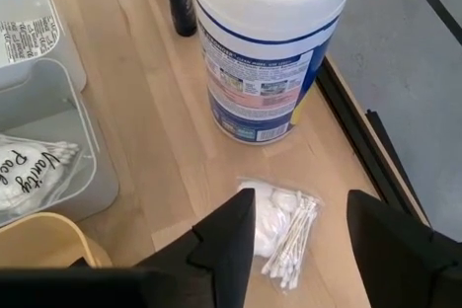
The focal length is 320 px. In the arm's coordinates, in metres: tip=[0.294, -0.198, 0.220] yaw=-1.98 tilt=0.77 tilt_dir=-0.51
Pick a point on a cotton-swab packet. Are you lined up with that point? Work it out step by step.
Cotton-swab packet: pixel (281, 229)
Spot straight below the gripper: (263, 257)
Error right in the picture ≈ 0.017 m
Error up in the picture ≈ 0.026 m
Picture right, in the arm's axes = (cos(yaw), sin(yaw)) = (cos(-1.98), sin(-1.98)) = (-0.398, -0.917)
Picture up, in the arm's axes = (-sin(yaw), cos(yaw)) = (0.917, -0.398)
Move = error right × picture right + error up × picture up = 0.017 × (-0.398, -0.917) + 0.026 × (0.917, -0.398) = (0.017, -0.026) m
Goal = tip + move = (0.294, -0.198) + (0.017, -0.026) = (0.311, -0.224) m
Distance to move = √(0.017² + (-0.026)²) = 0.031 m
Lined up (within 0.02 m)? 0.031 ≥ 0.02, so no
